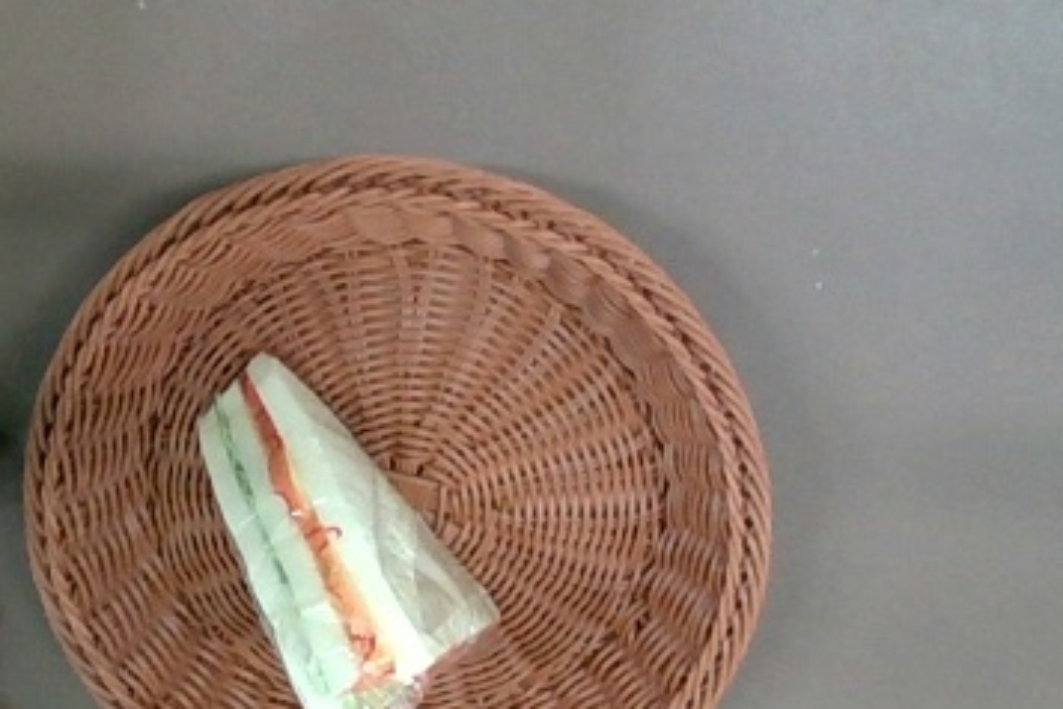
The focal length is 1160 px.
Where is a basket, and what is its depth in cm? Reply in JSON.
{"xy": [549, 400], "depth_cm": 48.0}
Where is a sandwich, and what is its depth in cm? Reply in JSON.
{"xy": [329, 549], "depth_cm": 41.4}
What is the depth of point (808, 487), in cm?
49.2
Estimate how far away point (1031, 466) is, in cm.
48.4
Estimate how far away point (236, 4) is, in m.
0.450
